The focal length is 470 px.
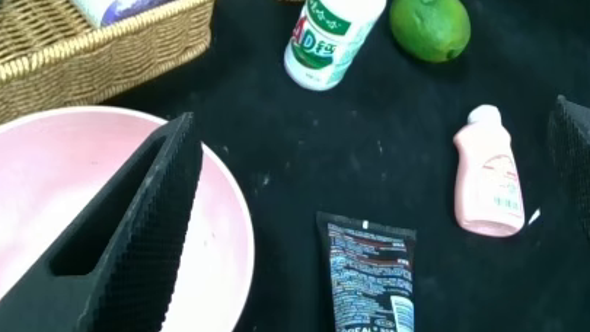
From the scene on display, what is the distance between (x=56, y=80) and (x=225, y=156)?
0.111 m

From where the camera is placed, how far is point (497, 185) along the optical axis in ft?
1.155

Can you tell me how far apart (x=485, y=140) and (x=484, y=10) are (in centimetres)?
19.4

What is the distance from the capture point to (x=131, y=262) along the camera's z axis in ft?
0.267

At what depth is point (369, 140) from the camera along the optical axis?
0.371m

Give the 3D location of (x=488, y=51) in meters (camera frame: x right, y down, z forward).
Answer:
(0.199, -0.117, 0.461)

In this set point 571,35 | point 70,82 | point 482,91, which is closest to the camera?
point 70,82

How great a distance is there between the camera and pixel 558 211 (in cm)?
39.2

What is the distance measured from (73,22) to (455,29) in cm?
29.8

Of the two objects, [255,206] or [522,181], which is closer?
[255,206]

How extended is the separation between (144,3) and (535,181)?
1.128 feet

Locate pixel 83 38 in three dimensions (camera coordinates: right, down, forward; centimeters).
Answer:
(-11.7, -7.2, 26.9)

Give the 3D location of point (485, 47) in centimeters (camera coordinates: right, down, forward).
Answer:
(19.7, -12.2, 46.3)

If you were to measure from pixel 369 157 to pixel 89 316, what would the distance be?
309 millimetres

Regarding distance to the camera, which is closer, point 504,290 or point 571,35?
point 504,290

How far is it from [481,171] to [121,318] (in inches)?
12.96

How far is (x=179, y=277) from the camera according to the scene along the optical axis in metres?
0.289

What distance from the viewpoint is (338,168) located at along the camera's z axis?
352 mm

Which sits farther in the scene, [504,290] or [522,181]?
[522,181]

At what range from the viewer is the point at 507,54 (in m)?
0.466

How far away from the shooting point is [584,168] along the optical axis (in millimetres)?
99

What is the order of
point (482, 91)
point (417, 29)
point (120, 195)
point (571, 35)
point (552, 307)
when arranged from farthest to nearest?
point (571, 35) → point (482, 91) → point (417, 29) → point (552, 307) → point (120, 195)

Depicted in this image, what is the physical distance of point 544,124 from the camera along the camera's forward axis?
0.435 meters
